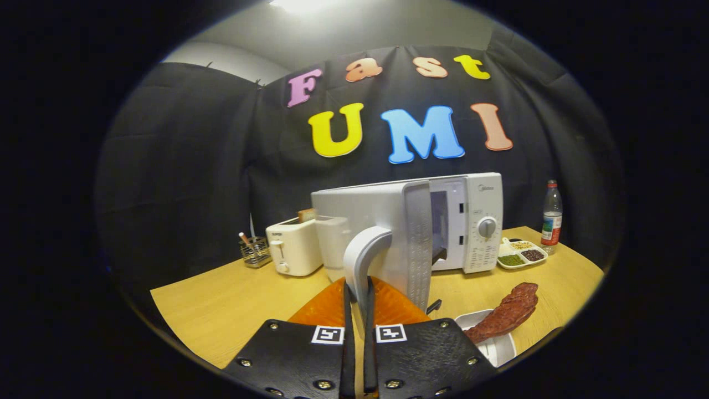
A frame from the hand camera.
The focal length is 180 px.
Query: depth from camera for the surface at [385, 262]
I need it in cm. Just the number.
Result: 13.4
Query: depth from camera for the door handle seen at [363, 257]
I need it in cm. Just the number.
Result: 11.3
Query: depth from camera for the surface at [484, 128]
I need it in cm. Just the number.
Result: 62.2
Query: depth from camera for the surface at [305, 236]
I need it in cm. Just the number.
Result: 43.3
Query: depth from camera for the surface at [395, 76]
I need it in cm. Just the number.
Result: 72.2
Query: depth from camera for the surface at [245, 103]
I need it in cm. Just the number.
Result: 87.3
